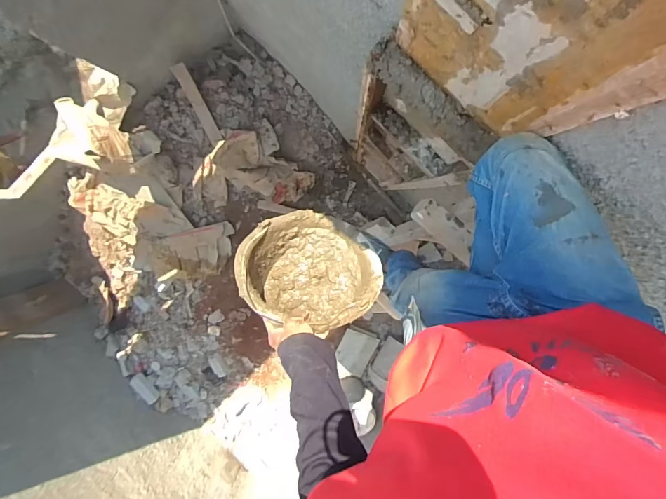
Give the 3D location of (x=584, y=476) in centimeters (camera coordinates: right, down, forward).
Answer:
(13.6, 12.3, 22.1)

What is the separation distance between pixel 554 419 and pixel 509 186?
428 millimetres

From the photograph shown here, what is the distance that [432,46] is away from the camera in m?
0.703

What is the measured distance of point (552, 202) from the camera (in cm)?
58.8

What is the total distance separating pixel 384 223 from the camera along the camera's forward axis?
132.3cm

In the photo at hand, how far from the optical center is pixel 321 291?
2.667 ft

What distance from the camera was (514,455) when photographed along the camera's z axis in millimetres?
252

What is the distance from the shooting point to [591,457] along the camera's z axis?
0.770 feet

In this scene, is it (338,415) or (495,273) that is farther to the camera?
(495,273)

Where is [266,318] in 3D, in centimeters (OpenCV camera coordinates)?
(-10.6, 10.9, 64.4)

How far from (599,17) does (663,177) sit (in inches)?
9.72

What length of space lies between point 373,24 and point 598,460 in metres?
0.900

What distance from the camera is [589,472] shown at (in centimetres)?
22.3

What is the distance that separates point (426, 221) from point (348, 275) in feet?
0.862

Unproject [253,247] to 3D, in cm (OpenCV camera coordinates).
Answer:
(-14.4, -0.4, 74.1)

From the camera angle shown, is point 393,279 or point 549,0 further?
point 393,279

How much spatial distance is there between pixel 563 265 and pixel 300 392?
39.9cm

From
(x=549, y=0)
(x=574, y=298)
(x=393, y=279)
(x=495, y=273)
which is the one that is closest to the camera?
(x=549, y=0)

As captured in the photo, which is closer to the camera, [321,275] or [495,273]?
[495,273]

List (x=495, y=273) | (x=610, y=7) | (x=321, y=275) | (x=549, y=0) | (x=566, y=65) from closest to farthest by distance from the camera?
(x=610, y=7) < (x=549, y=0) < (x=566, y=65) < (x=495, y=273) < (x=321, y=275)

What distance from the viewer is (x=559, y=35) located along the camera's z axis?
448mm

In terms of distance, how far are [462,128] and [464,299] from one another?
1.154 feet

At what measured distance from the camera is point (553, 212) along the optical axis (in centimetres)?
58.4
